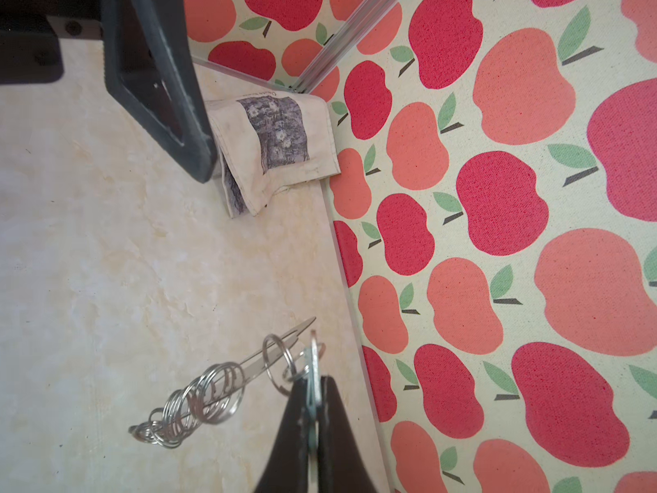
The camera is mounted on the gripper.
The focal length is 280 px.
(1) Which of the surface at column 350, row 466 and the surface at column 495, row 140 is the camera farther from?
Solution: The surface at column 495, row 140
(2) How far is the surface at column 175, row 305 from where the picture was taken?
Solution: Approx. 0.468 meters
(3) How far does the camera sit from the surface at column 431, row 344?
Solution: Approx. 0.661 meters
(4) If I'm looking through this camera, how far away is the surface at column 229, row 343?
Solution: Approx. 0.518 meters
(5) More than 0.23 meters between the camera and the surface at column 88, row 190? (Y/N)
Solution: Y
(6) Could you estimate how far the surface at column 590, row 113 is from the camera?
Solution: Approx. 0.435 meters
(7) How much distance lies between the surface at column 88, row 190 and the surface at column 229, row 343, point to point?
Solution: Approx. 0.340 meters
